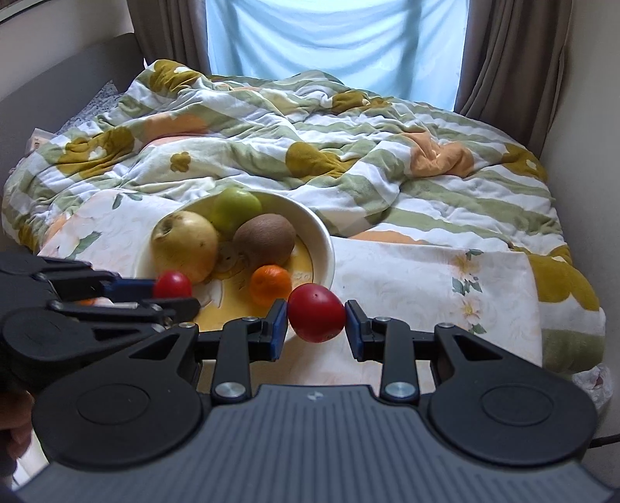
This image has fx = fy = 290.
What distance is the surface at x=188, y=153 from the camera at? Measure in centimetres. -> 71.2
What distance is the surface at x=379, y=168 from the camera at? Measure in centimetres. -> 63.5
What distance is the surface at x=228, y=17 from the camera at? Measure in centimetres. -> 115.6
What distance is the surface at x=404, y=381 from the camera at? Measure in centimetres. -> 6.0
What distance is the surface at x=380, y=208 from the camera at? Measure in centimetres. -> 59.4
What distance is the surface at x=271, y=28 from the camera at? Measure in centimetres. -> 117.3
